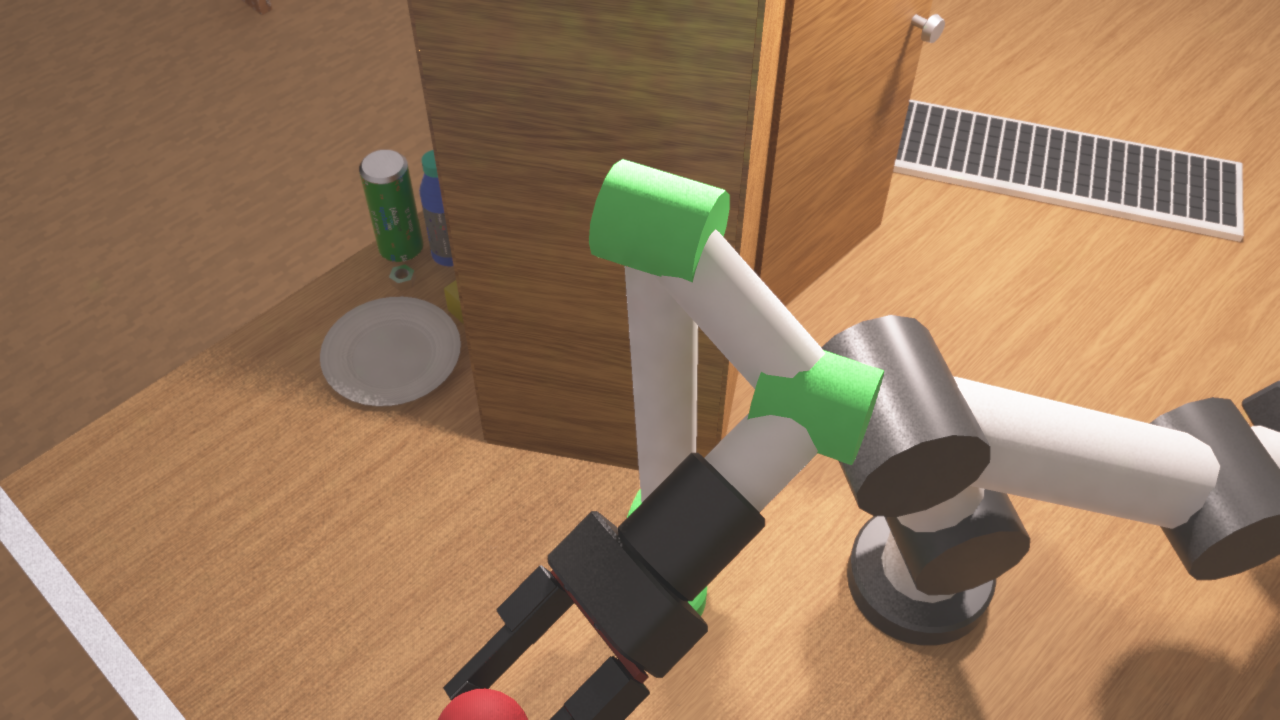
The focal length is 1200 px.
Is the surface at (x=757, y=132) in front of the can at (x=391, y=205), as seen from the camera? Yes or no?
Yes

I'd like to know which is nearer the camera: the nut at (x=401, y=273) or the surface at (x=514, y=161).
The surface at (x=514, y=161)

Along the viewing direction, how far away is the plate at (x=390, y=351) in cm?
Roughly 131 centimeters

